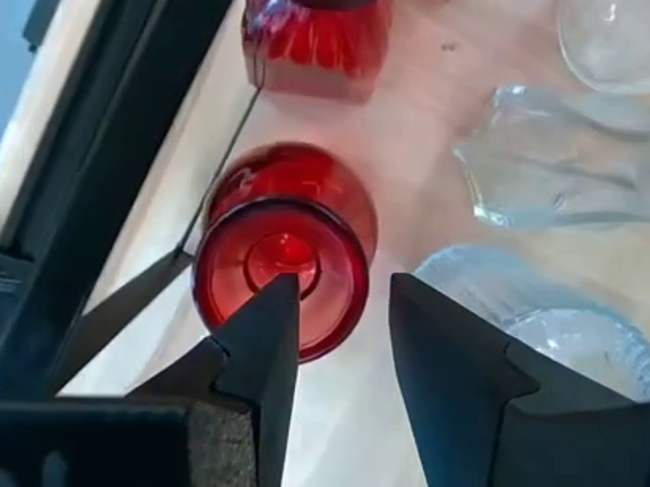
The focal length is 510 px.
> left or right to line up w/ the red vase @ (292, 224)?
Pretty sure it's left.
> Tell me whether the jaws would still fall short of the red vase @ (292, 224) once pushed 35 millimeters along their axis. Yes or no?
no
